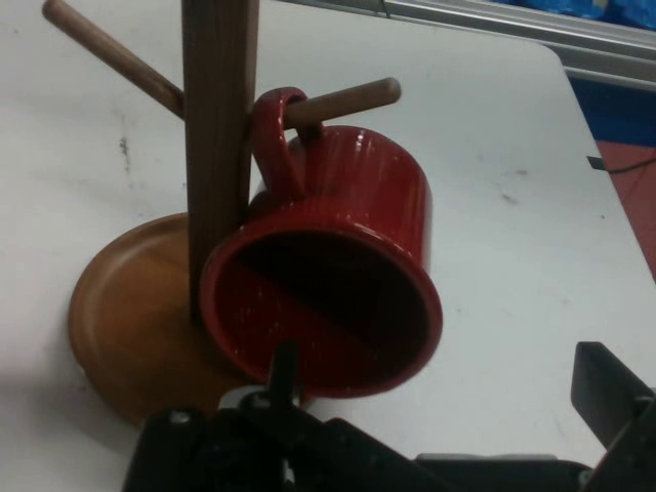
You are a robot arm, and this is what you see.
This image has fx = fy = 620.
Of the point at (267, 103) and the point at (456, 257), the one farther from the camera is the point at (456, 257).
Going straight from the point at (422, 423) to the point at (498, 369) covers 0.06 m.
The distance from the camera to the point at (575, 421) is 0.35 m.
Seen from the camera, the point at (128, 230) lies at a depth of 0.37 m.
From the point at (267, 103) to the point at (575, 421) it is 0.25 m.
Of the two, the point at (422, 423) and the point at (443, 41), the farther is the point at (443, 41).
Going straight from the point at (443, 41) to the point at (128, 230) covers 0.43 m.
